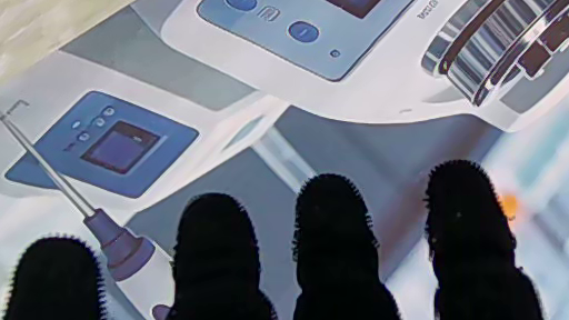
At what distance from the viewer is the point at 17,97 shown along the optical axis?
0.561 m

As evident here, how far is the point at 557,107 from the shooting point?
702 millimetres

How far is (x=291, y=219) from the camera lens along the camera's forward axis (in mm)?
593

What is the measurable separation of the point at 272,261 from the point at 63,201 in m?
0.189

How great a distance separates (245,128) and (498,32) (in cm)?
33.7

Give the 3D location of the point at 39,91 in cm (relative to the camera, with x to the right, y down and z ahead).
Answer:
(-21.1, -6.1, 56.5)

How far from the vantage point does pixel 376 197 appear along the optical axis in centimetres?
61.7

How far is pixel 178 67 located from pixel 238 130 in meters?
0.083

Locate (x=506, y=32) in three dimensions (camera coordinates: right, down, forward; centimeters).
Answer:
(27.2, -15.6, 70.8)

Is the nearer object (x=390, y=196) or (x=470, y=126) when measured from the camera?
(x=390, y=196)

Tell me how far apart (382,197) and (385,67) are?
0.144 m

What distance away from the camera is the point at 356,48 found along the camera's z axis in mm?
649

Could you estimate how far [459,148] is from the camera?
0.654 meters

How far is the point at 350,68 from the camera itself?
2.107 ft

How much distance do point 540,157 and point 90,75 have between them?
1.608 feet

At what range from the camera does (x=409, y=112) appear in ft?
2.127

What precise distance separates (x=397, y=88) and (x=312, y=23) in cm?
11.4

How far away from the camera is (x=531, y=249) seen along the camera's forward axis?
25.42 inches

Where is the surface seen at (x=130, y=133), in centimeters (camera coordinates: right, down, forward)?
(-13.6, -2.4, 57.6)
